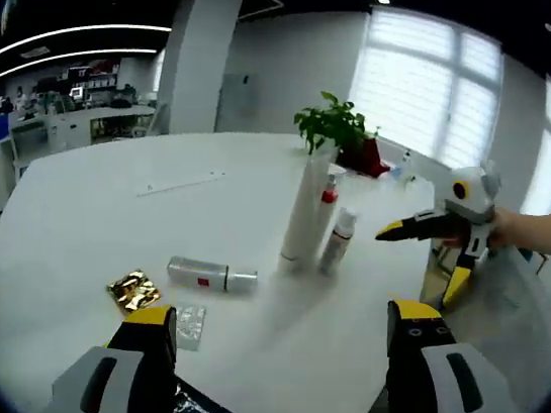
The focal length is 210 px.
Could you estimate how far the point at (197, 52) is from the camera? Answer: approx. 216.0 cm
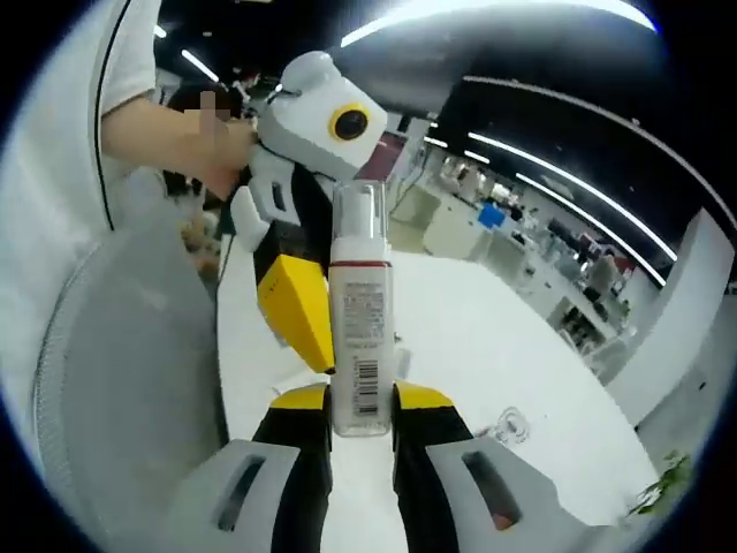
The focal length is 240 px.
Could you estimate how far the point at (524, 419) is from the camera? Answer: approx. 17.5 cm
